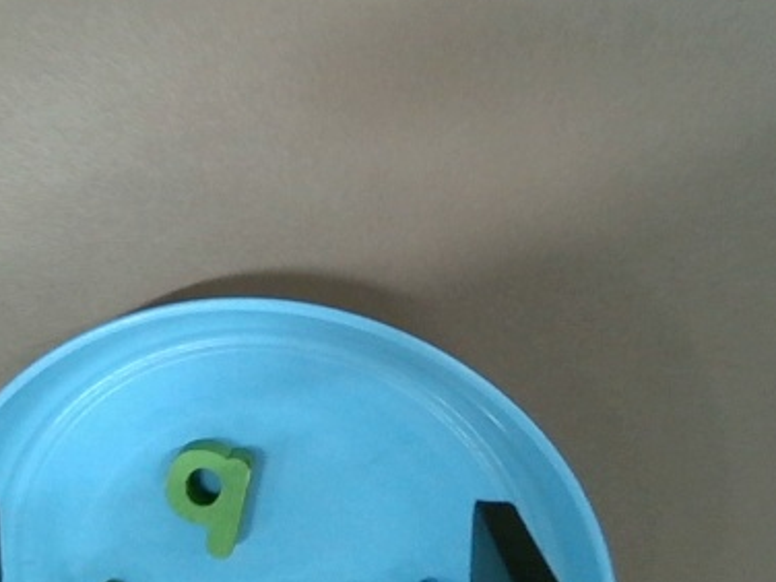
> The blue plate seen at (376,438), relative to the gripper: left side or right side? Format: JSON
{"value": "right"}
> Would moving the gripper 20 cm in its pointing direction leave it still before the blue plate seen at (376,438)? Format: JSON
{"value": false}
